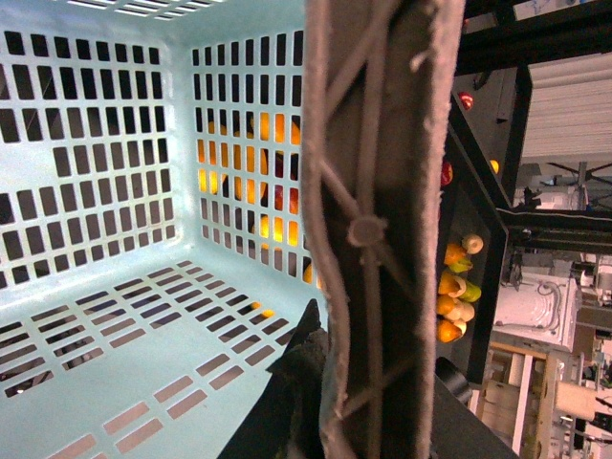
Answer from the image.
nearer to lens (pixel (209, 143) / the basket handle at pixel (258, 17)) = the basket handle at pixel (258, 17)
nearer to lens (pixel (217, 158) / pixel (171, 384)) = pixel (171, 384)
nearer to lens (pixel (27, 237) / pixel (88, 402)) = pixel (88, 402)
